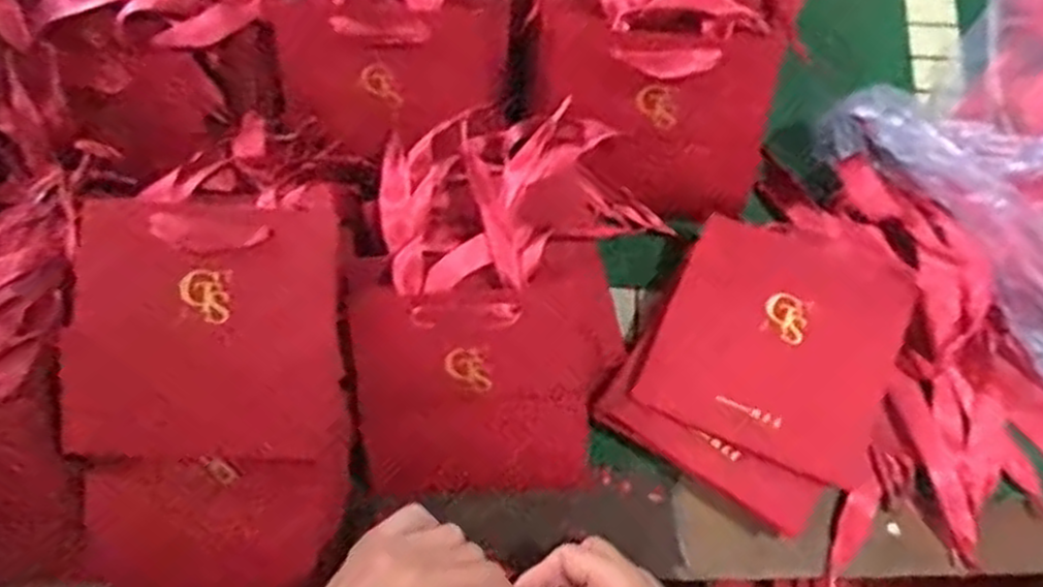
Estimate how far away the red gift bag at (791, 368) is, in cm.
51.3
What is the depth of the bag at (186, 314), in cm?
46.6
